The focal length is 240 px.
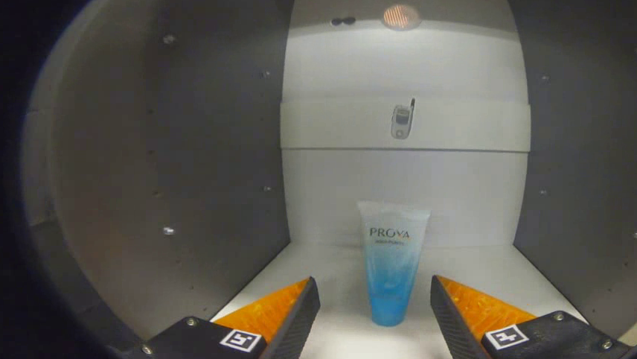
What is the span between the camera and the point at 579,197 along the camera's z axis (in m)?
0.127

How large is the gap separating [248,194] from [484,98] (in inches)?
12.40

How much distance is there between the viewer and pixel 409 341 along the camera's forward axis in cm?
14.8

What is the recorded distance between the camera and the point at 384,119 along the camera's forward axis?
28.3 centimetres

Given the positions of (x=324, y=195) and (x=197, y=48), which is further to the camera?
(x=324, y=195)

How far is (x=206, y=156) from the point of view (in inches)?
8.05

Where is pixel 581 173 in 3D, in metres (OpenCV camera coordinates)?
(0.236, -0.006, 0.124)

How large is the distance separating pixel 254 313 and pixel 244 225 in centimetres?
16.5

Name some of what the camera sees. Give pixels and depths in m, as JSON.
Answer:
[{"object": "back wall", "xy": [405, 179], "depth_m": 0.290}, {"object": "cabinet", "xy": [171, 146], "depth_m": 0.164}, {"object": "horizontal rail", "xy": [476, 126], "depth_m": 0.245}, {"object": "small metal fitting", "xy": [402, 121], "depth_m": 0.276}, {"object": "tube", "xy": [391, 263], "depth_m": 0.158}]

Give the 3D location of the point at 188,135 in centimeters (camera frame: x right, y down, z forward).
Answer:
(-11.2, -4.0, 18.2)

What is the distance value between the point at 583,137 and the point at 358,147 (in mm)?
259

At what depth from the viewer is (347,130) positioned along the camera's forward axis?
0.984ft

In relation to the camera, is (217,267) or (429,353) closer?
(429,353)

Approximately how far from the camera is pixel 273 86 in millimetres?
301

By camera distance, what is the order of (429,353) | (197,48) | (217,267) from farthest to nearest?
(217,267), (197,48), (429,353)

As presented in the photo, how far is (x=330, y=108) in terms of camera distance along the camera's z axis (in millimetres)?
303

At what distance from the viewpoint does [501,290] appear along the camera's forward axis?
17.9cm

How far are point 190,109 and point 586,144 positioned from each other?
13.87 inches
